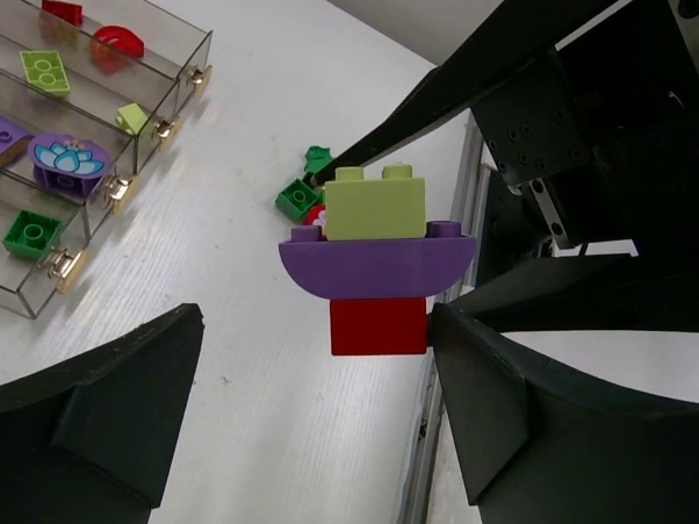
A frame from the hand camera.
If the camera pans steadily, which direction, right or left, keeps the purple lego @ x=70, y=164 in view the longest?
left
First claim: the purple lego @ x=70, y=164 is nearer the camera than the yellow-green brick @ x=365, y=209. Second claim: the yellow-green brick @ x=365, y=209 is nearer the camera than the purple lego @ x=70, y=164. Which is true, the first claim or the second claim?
the second claim
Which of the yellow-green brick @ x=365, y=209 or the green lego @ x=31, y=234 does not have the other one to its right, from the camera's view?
the yellow-green brick
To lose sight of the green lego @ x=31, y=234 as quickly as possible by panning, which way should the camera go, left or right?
right
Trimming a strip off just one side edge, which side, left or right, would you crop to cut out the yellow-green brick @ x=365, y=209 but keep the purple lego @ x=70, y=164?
right
